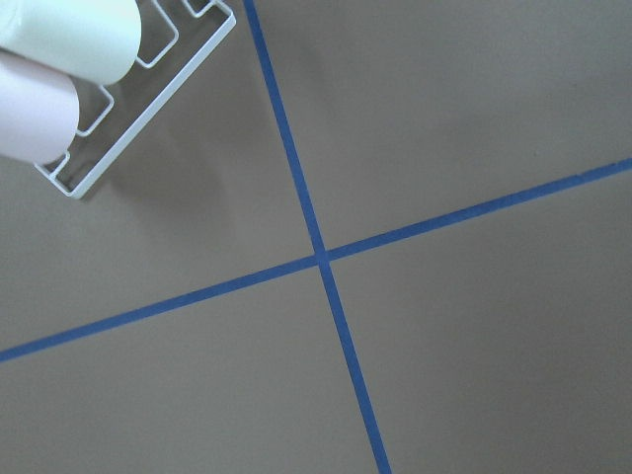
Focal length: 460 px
**For this image, determine the depth of the surface at (73,420). Tell me briefly.**
Maybe 40.7 cm.

**Depth reading at the surface at (89,103)? Tell me briefly.**
Looks like 43.5 cm.

**In the actual world, the surface at (597,287) is how far from the surface at (377,331)? Answer in a sentence.**
It's about 18.8 cm.

**Let me know the depth of the surface at (609,116). Tell me briefly.**
40.0 cm, roughly.

